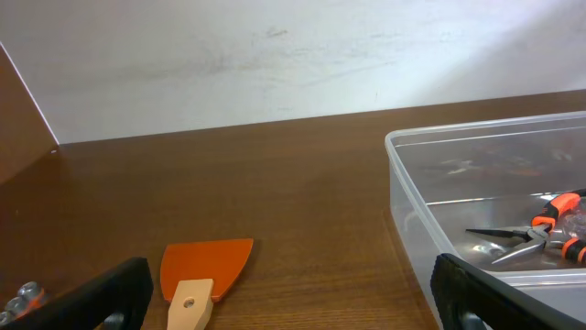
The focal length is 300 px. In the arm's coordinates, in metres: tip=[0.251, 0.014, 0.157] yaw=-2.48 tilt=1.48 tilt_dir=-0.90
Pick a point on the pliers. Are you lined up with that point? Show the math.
Pliers: at (537, 234)
Spot straight below the gripper: below the picture
Error right in the picture: about 0.221 m
Error up in the picture: about 0.144 m
Picture right, in the arm's axes = (cos(yaw), sin(yaw)) = (cos(-2.48), sin(-2.48)) = (-0.789, -0.614)
Picture up, in the arm's axes = (-sin(yaw), cos(yaw)) = (0.614, -0.789)
Move = error right * picture right + error up * picture up = 0.221 * (-0.789, -0.614) + 0.144 * (0.614, -0.789) = (-0.086, -0.249) m
Goal = tip + move = (0.251, 0.014) + (-0.086, -0.249) = (0.165, -0.235) m
Distance to move = sqrt((-0.086)^2 + (-0.249)^2) = 0.263 m
Lined up (within 0.02 m)? 0.263 >= 0.02, so no
